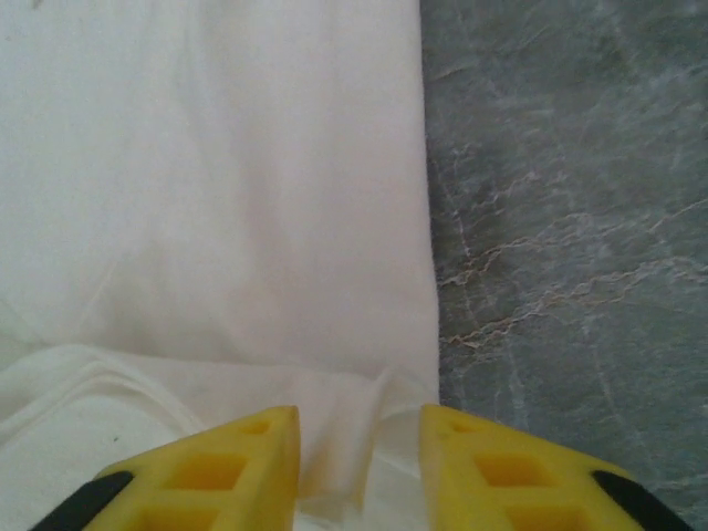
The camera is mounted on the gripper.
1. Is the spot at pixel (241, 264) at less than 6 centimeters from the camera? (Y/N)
N.
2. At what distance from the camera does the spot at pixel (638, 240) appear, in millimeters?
Approximately 115 millimeters.
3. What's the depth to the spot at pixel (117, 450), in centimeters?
Approximately 14.8 centimeters.
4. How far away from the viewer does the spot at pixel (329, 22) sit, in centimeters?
Approximately 12.0 centimeters.
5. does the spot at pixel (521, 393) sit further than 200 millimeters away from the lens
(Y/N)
N.
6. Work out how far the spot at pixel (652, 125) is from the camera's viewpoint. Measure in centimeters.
Approximately 11.0 centimeters.
